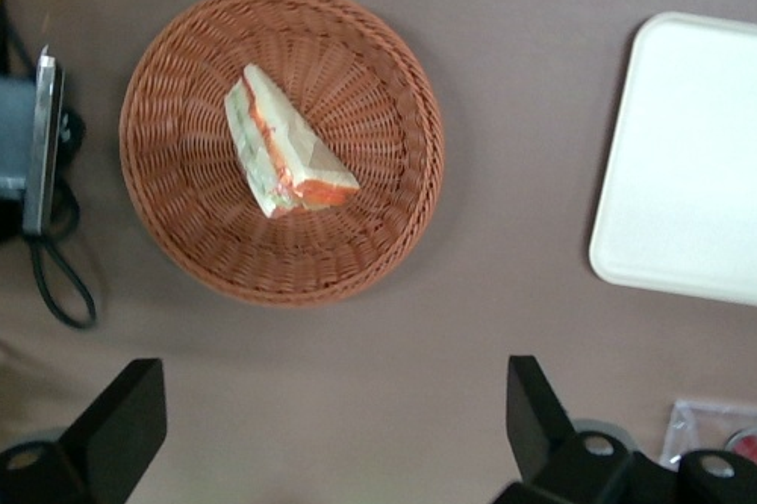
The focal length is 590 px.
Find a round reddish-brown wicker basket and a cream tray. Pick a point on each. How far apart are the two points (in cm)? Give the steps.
Round reddish-brown wicker basket: pixel (190, 208), depth ≈ 57.1 cm
Cream tray: pixel (756, 171), depth ≈ 57.3 cm
Offset in the image plane ≈ 55.5 cm
Depth offset = 57.3 - 57.1 = 0.2 cm
Straight-line distance = √(offset in the image plane² + depth offset²) = √(55.5² + 0.2²) = 55.5 cm
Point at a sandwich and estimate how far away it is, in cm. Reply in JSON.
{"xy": [285, 146], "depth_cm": 47.0}
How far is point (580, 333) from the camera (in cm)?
61.2
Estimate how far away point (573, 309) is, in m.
0.607
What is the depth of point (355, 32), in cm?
51.8
